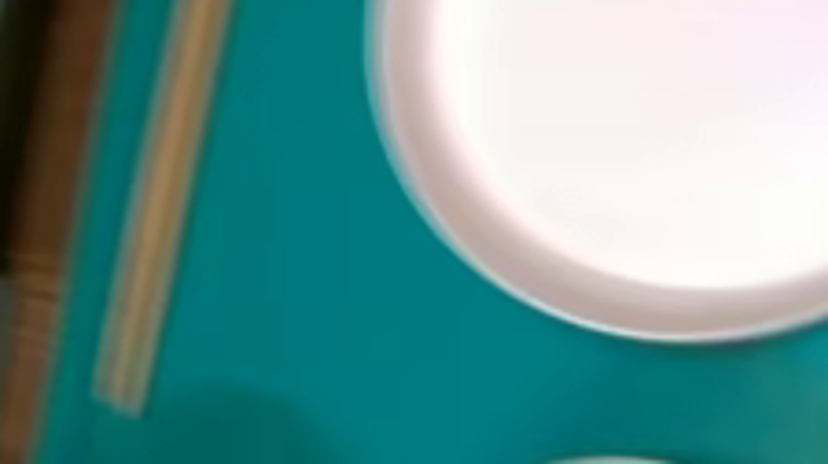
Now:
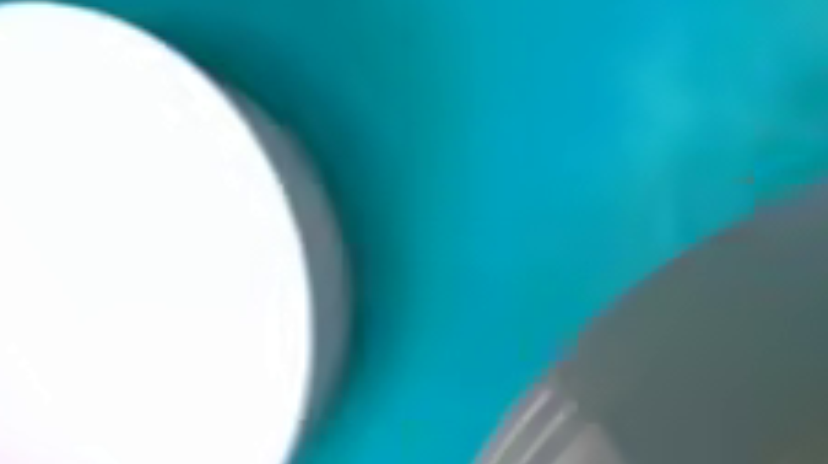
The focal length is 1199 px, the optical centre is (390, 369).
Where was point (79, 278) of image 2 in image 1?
out of view
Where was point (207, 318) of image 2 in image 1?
out of view
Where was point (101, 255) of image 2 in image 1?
out of view
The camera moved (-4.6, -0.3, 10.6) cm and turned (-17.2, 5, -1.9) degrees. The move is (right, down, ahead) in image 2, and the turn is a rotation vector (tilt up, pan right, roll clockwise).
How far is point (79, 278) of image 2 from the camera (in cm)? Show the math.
Same point in image 1: out of view, so can't triangulate
Depth by eye ≈ 27.8 cm
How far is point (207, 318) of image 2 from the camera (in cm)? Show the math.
Same point in image 1: out of view, so can't triangulate
Depth by eye ≈ 26.5 cm
